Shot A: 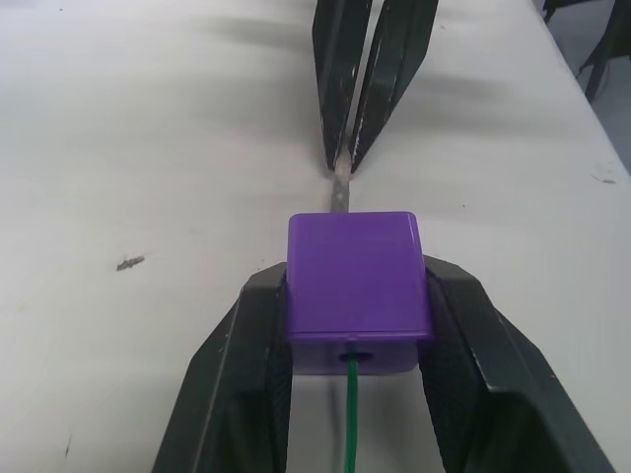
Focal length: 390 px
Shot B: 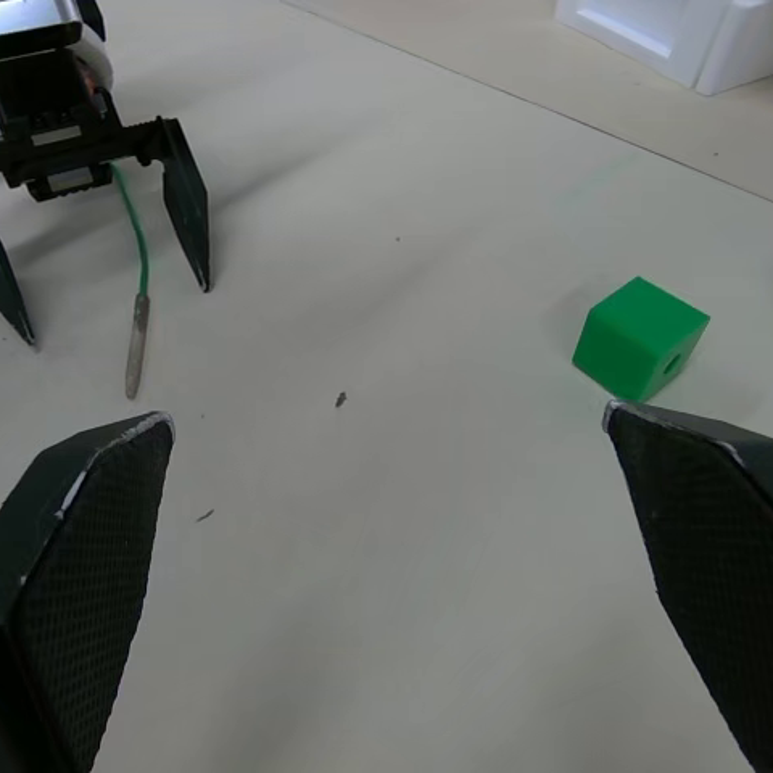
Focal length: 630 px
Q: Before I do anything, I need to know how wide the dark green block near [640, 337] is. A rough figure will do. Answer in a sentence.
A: The physical width of the dark green block near [640, 337] comes out to 4 cm.
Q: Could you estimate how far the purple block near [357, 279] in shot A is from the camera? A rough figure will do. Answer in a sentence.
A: Measured from the camera, the purple block near [357, 279] in shot A is 8 cm away.
